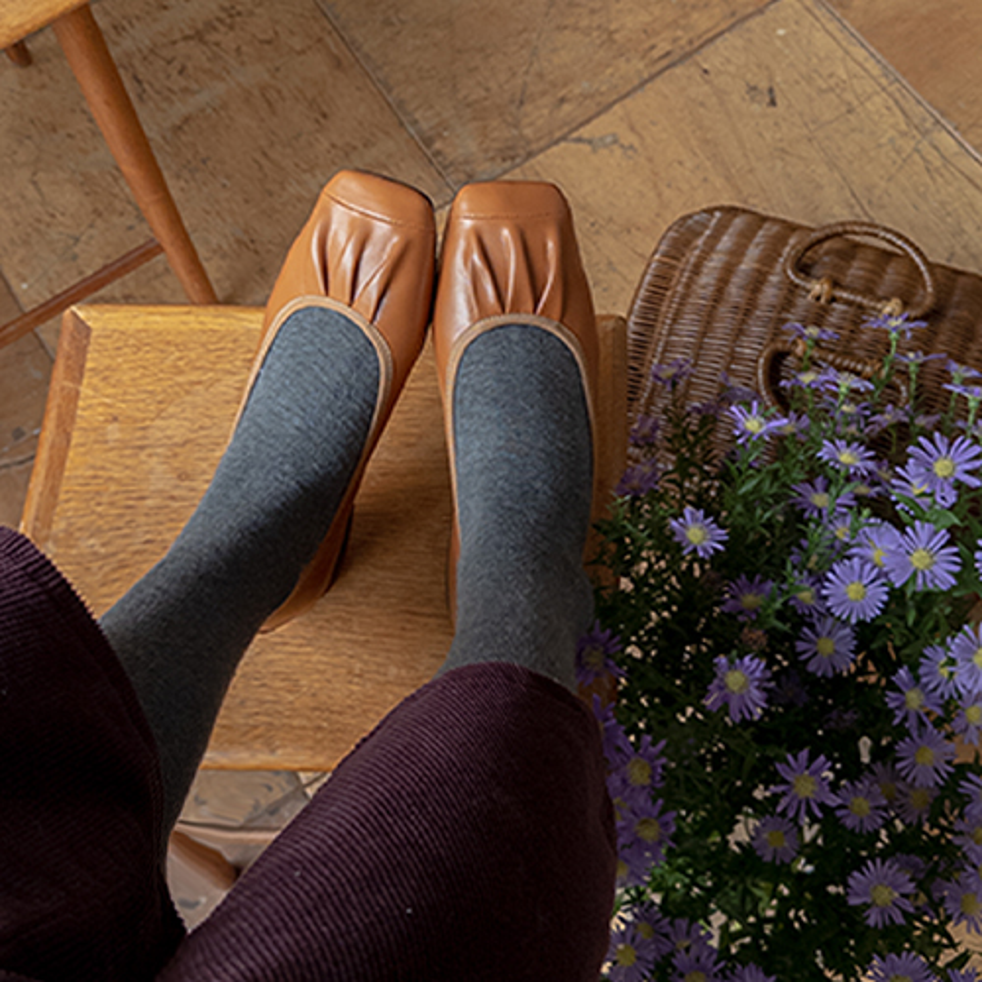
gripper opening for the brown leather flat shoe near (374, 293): 89 millimetres.
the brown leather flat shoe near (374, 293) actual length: 254 millimetres.
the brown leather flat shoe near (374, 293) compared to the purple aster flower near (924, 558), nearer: The purple aster flower.
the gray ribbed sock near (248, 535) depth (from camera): 761 millimetres.
